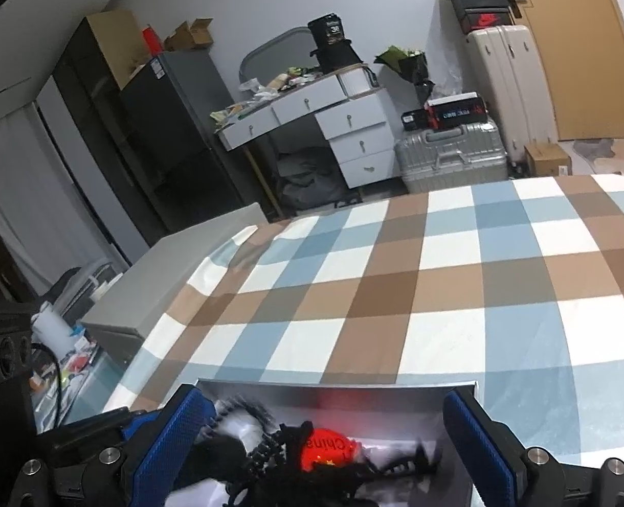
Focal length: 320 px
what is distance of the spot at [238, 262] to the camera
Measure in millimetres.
around 516 mm
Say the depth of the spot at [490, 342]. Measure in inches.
around 7.7 in
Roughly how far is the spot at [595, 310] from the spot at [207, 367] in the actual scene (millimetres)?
around 379 mm
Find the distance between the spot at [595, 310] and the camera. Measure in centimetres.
around 16.5 cm
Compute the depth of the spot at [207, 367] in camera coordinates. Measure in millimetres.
around 322 mm
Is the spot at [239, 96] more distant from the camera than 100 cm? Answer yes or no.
yes
